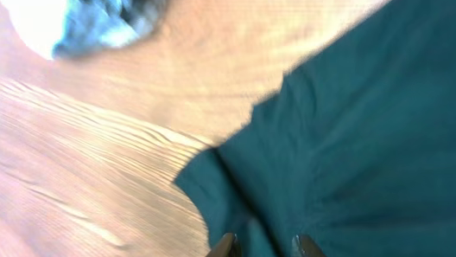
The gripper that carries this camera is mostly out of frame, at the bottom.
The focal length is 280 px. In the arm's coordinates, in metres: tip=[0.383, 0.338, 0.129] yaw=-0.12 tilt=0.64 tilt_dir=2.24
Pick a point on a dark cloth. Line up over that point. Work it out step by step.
Dark cloth: pixel (382, 160)
Where the gripper would land: (350, 190)
Error right in the picture ≈ 0.023 m
Error up in the picture ≈ 0.024 m
Picture right, in the arm's axes = (cos(yaw), sin(yaw)) = (cos(-0.12), sin(-0.12)) = (0.993, -0.120)
Picture up, in the arm's axes = (-sin(yaw), cos(yaw)) = (0.120, 0.993)
Move = error right × picture right + error up × picture up = 0.023 × (0.993, -0.120) + 0.024 × (0.120, 0.993) = (0.026, 0.021) m
New position = tip + move = (0.383, 0.338) + (0.026, 0.021) = (0.409, 0.359) m
Length of the move = √(0.026² + 0.021²) = 0.033 m
Lined up to begin with (within 0.02 m)? 0.033 ≥ 0.02, so no
